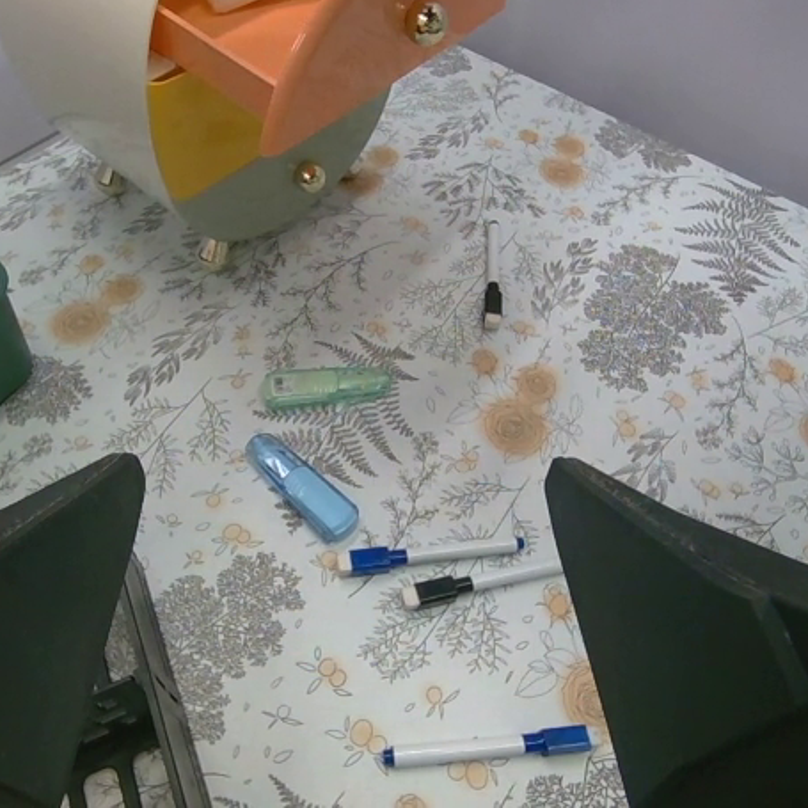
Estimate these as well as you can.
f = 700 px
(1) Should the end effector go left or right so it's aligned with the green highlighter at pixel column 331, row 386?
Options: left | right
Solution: left
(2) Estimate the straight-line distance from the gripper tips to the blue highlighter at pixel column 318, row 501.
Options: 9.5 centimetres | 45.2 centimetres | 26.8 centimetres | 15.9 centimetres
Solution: 26.8 centimetres
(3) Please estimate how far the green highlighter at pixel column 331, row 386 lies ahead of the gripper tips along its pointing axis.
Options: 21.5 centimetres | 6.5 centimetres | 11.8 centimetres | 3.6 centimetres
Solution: 21.5 centimetres
